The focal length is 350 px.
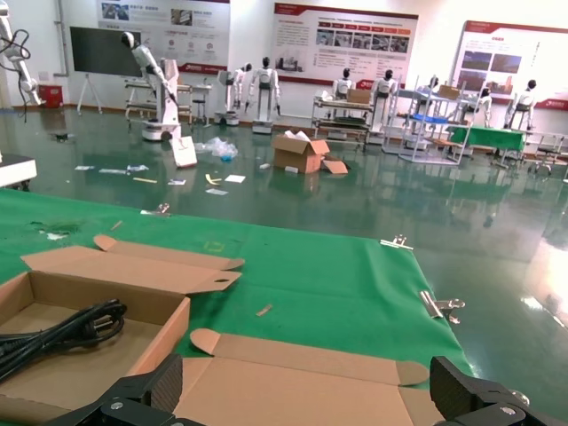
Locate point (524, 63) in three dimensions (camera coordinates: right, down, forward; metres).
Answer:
(4.351, -2.777, 6.278)

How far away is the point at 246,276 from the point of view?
2.108 feet

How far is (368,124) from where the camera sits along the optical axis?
6932 millimetres

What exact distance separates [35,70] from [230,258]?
8467 mm

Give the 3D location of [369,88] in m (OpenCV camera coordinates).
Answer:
(1.699, -2.579, 7.032)

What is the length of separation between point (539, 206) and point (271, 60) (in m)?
5.366

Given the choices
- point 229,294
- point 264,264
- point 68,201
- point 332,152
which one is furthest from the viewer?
point 332,152

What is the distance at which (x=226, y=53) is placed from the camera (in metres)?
7.010

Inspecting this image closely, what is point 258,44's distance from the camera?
22.870 ft

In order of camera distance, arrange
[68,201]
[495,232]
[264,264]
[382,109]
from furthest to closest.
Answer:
[382,109]
[495,232]
[68,201]
[264,264]

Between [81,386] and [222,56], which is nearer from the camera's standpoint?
[81,386]

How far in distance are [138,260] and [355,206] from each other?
3.064 meters

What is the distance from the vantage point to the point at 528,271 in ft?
8.404

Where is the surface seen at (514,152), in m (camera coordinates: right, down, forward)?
(4.373, -1.210, 6.591)

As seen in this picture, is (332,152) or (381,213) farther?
(332,152)

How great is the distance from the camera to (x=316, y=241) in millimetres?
810

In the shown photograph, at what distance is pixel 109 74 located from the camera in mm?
6968

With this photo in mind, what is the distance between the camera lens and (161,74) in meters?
5.308

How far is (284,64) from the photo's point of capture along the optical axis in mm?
7048

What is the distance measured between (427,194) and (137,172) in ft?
11.080

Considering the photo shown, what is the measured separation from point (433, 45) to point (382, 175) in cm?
350.5

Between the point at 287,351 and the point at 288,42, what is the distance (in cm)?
741.3

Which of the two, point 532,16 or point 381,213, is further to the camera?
point 532,16
